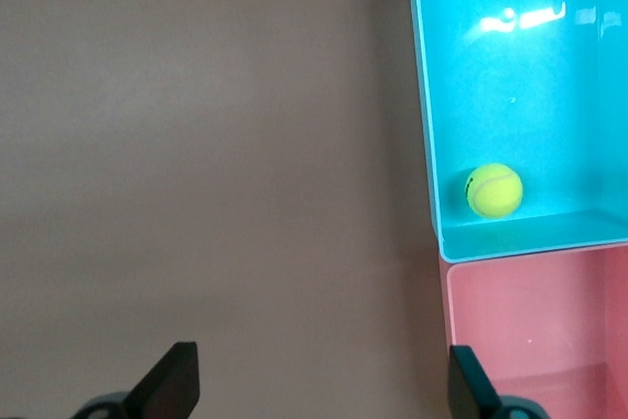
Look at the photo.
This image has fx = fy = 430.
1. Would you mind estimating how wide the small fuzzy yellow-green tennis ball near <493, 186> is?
6.3 cm
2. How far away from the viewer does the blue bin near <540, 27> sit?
50.2 cm
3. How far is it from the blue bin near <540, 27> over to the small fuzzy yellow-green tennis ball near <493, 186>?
20.3 cm
